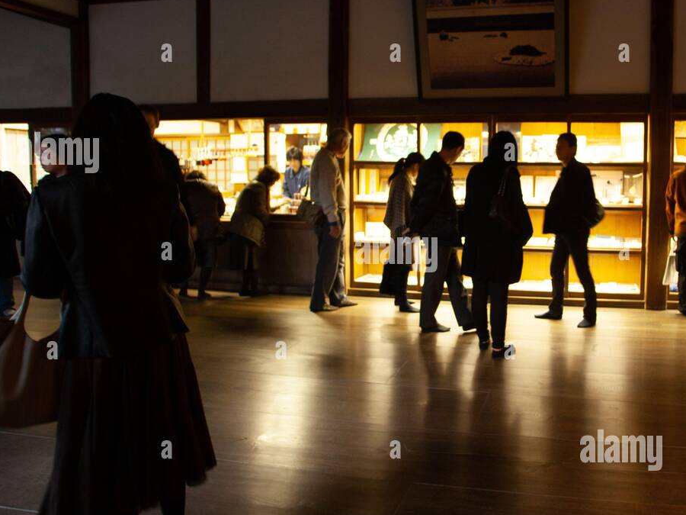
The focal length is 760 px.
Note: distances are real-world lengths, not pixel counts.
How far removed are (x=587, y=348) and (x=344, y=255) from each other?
145 inches

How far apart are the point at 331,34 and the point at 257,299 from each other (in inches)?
125

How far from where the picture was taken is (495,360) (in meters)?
5.50

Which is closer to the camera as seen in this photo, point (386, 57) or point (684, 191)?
point (684, 191)

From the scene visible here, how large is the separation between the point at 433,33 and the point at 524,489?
247 inches

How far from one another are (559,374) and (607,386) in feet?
1.22

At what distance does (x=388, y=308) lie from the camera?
8.04 metres

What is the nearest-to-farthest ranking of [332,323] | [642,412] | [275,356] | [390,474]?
[390,474], [642,412], [275,356], [332,323]

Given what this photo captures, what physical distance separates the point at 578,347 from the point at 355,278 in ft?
12.0

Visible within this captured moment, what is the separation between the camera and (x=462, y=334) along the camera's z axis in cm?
653

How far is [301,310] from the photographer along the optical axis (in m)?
8.02

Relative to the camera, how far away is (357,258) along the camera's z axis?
9.16m

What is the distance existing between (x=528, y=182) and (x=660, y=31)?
6.88 ft

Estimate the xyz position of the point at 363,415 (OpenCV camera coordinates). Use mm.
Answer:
(114, 883, 4213)

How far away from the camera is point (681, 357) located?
557 cm

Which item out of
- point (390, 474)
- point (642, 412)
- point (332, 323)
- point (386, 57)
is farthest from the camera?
point (386, 57)

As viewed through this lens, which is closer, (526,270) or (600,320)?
(600,320)

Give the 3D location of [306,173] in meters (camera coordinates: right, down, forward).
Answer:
(-0.44, -1.02, 9.36)

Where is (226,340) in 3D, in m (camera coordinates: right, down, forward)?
(-0.95, 0.69, 6.32)

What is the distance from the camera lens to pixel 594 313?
23.0 ft

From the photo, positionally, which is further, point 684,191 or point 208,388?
point 684,191

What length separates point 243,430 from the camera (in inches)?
157

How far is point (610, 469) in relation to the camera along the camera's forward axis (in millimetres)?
3348
